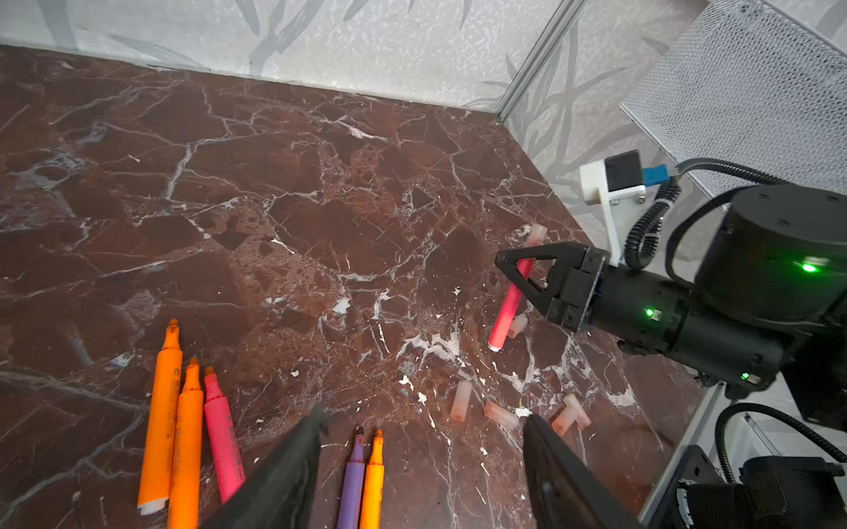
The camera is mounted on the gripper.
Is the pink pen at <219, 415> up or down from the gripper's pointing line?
Go down.
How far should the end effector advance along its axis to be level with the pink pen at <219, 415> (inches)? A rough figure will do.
4 in in the pointing direction.
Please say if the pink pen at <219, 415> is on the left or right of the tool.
Left, no doubt.
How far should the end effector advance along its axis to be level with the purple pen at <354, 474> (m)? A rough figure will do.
0.08 m forward.
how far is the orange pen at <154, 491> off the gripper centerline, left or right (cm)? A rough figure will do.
Just about 17 cm left.
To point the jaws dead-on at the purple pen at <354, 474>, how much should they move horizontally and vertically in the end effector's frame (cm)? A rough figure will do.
Go 5 cm left and 16 cm down.
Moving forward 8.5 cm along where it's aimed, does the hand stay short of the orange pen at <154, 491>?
no
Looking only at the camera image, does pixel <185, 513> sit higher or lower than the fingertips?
In the camera image, pixel <185, 513> appears lower than the fingertips.
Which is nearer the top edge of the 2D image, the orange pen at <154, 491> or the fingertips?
The fingertips are closer to the top edge than the orange pen at <154, 491>.
